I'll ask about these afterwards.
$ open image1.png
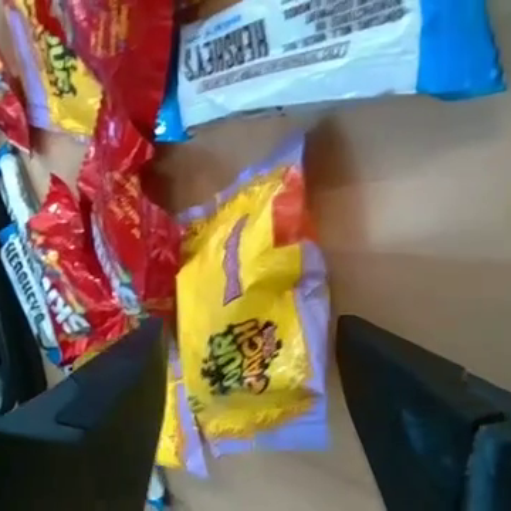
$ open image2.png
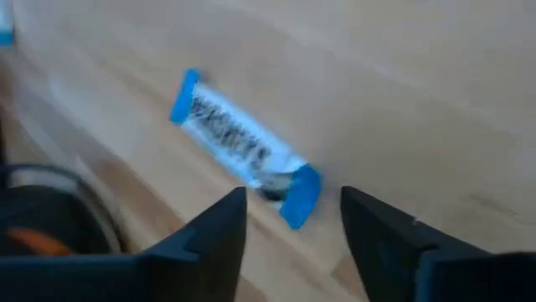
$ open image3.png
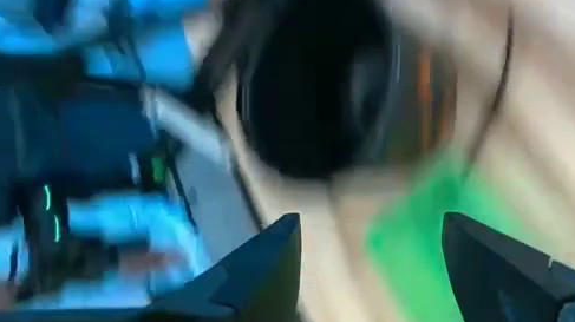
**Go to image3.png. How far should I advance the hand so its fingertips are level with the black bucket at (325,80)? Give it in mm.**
320 millimetres

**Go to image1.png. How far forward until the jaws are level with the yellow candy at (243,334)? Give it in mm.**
7 millimetres

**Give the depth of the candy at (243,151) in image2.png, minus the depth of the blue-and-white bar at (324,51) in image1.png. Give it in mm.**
34 millimetres

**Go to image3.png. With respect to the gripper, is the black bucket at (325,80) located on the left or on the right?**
left

